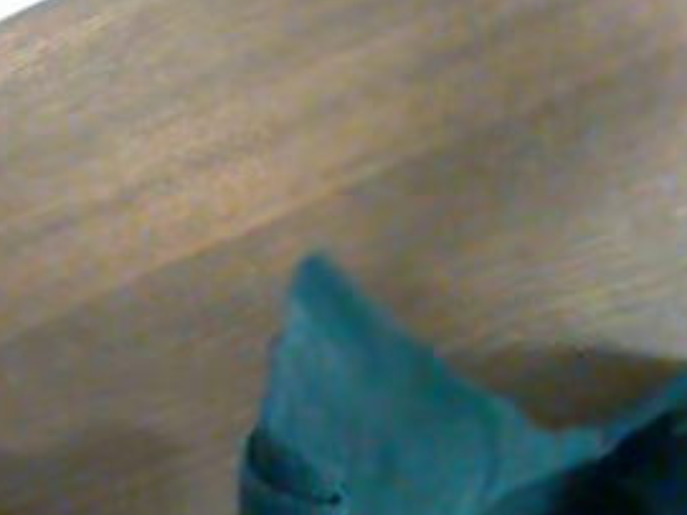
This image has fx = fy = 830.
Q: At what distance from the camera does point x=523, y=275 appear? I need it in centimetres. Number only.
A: 37.3
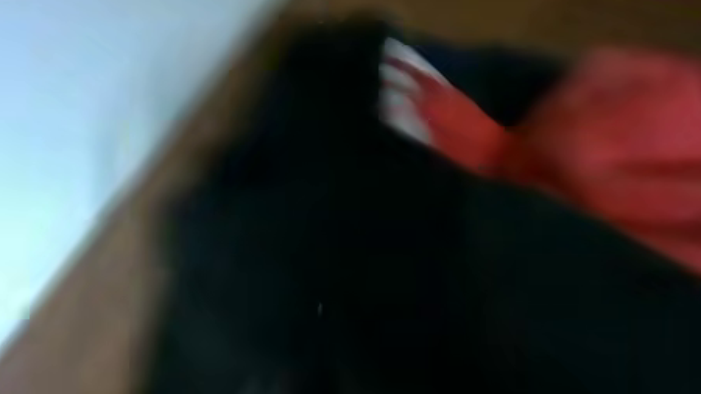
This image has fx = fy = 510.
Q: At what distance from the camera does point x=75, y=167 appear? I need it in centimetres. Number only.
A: 33.4
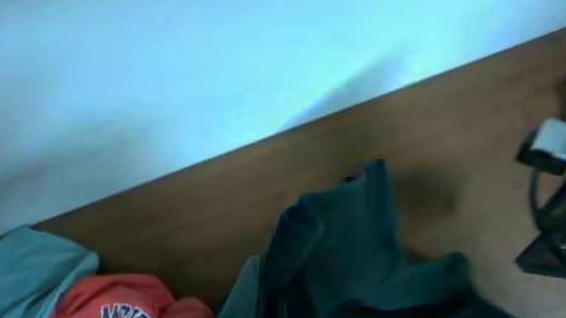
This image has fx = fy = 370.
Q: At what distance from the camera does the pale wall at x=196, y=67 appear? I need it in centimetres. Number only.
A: 44.5
